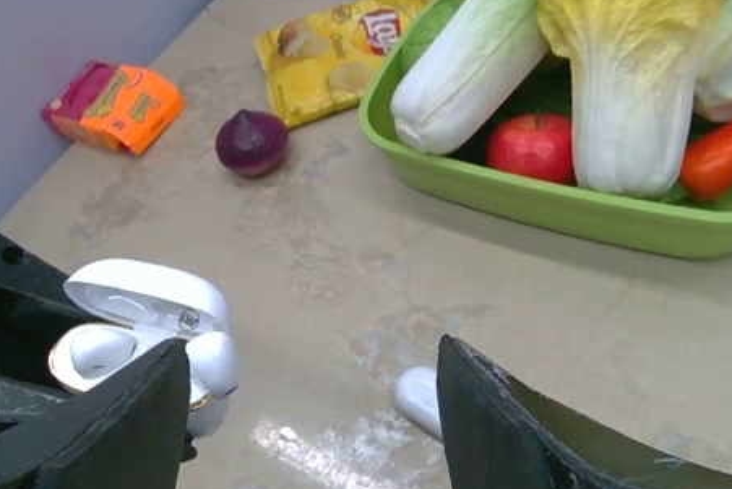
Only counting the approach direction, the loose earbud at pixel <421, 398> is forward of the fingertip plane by 5.6 inches.
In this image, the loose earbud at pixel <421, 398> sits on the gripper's right.
